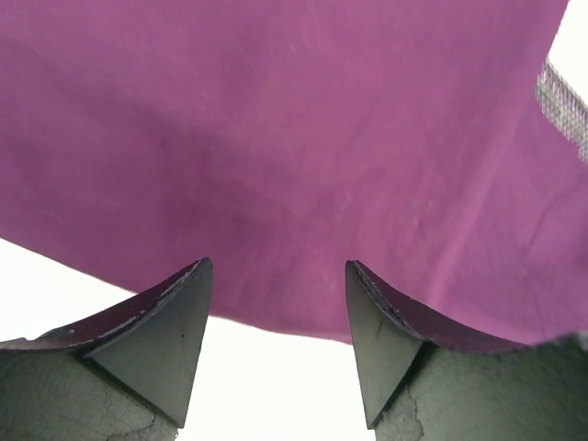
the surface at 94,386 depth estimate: 6 cm
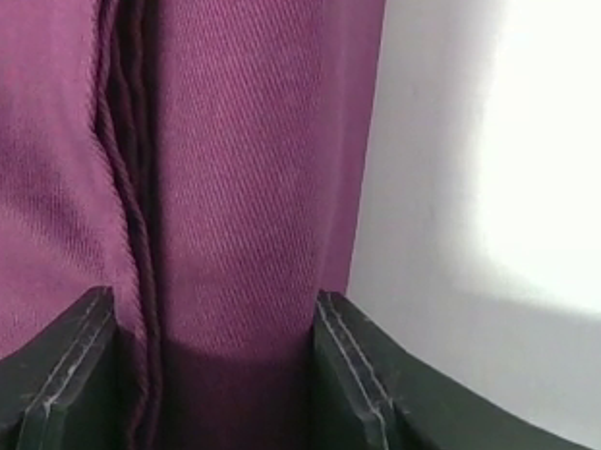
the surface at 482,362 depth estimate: 17 cm
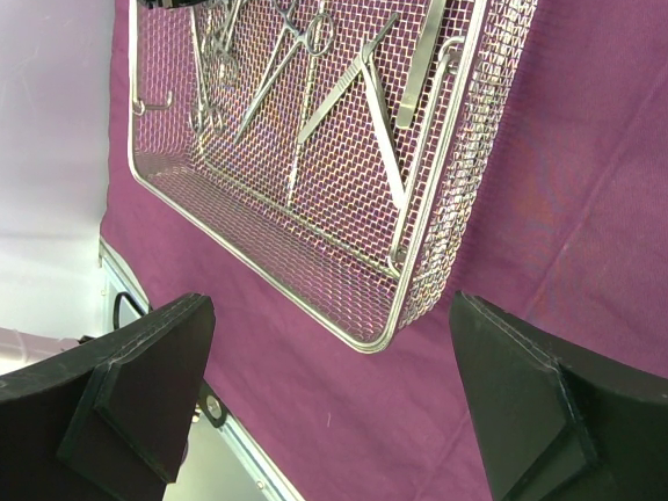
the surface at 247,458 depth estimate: 54 cm
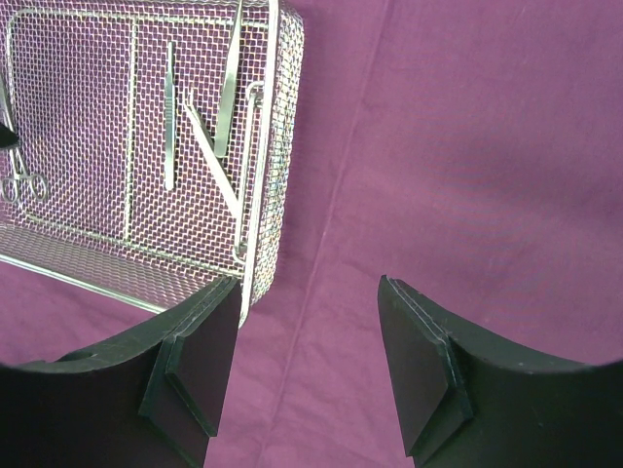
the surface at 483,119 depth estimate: 26 cm
